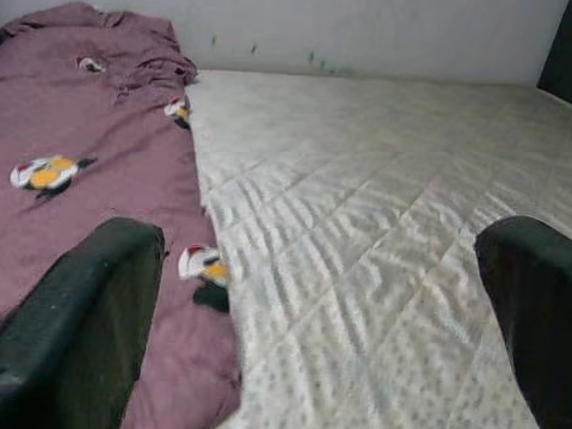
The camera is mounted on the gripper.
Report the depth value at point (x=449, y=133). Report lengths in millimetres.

1147

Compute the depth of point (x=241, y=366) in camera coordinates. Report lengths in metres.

0.492

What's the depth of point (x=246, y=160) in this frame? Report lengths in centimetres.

89.1

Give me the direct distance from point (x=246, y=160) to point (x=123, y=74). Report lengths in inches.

15.6

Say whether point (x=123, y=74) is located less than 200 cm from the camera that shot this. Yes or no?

yes

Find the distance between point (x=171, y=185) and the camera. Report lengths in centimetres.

73.8

